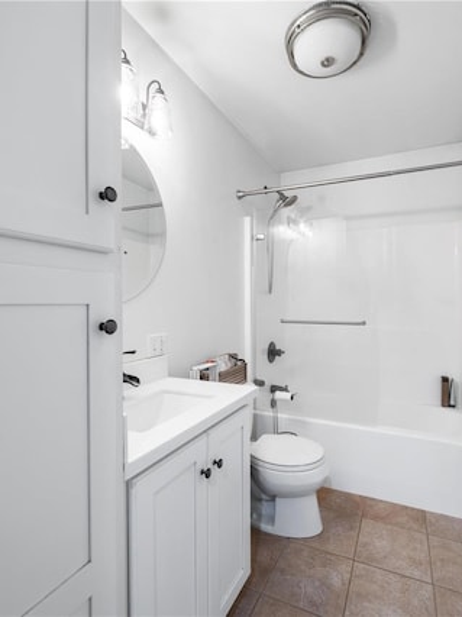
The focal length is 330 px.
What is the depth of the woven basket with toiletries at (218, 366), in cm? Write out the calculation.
Edges: (190, 369), (247, 373)
Physical size ≈ 32.9 cm
Size in pixels = sqrt((247 - 190)^2 + (373 - 369)^2) = 57 px
Depth = focal length * physical size / size in pixels = 330 * 32.9 / 57 = 190.5 cm
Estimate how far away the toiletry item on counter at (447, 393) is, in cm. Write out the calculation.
Edges: (448, 375), (448, 408)
Physical size ≈ 24.0 cm
Size in pixels = 408 - 375 = 33 px
Depth = focal length * physical size / size in pixels = 330 * 24.0 / 33 = 240.0 cm
